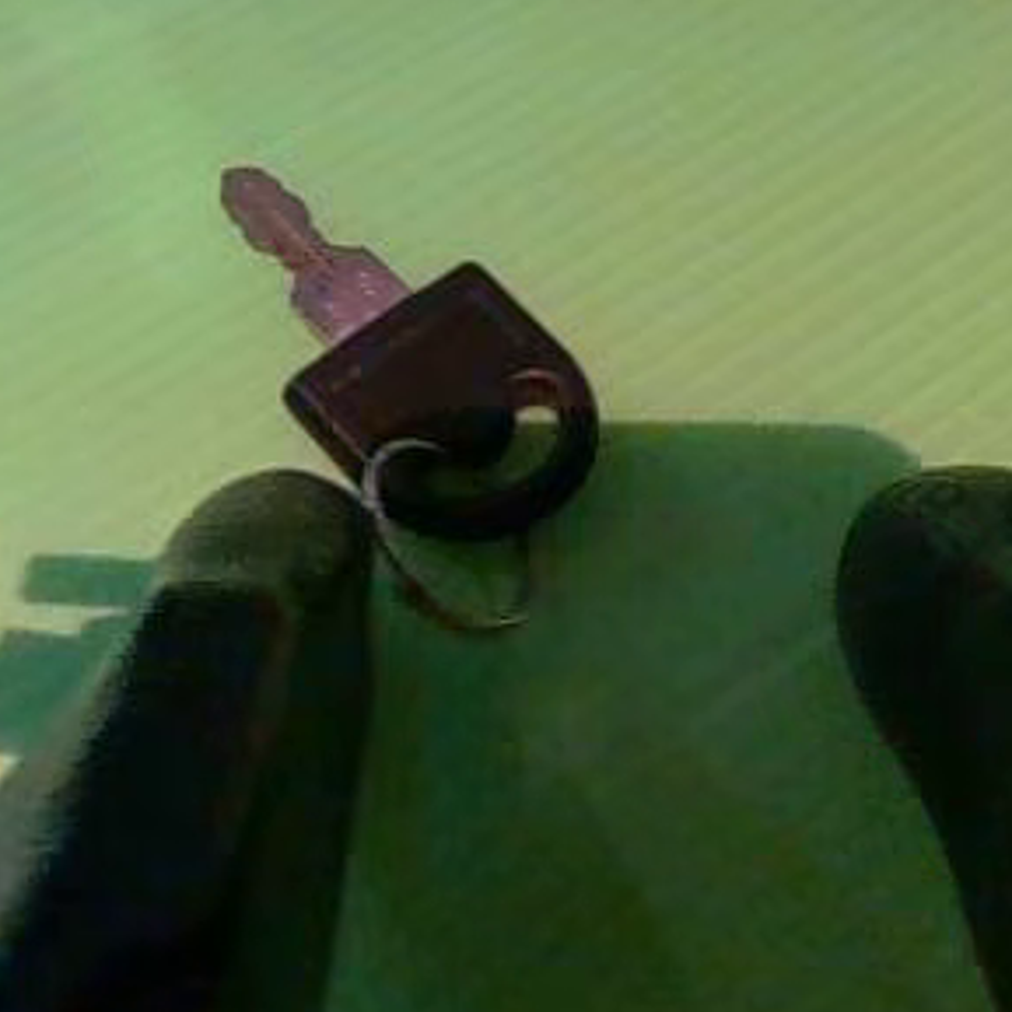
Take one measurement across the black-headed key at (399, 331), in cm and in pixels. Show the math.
True size ≈ 2.0 cm
Edges: (305, 426), (468, 263)
Apparent size = √((468 − 305)² + (426 − 263)²) = 231 px
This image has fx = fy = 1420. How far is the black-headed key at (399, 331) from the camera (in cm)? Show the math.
Distance = focal length × true size / apparent size = 1420 × 2.0 / 231 = 12.3 cm
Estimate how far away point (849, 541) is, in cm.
11.3
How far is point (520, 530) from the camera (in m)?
0.11
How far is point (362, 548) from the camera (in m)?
0.10
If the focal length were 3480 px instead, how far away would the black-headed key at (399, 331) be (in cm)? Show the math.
Distance = focal length × true size / apparent size = 3480 × 2.0 / 231 = 30.1 cm
